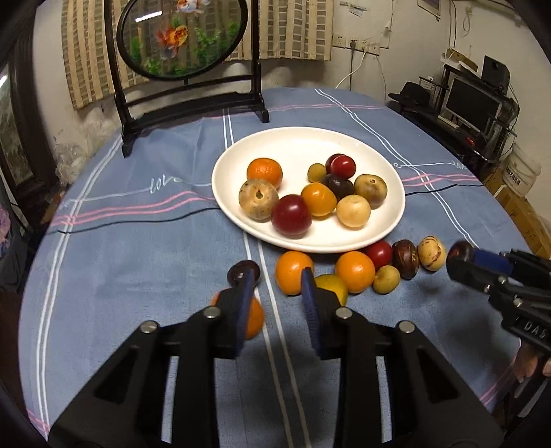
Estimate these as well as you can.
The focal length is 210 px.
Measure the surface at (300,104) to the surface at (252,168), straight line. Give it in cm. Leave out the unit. 37.0
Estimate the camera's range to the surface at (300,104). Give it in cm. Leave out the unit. 50.8
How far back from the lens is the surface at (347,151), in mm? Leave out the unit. 331
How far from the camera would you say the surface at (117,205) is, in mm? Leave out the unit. 261
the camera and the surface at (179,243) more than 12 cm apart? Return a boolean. true
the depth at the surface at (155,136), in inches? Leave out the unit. 16.3
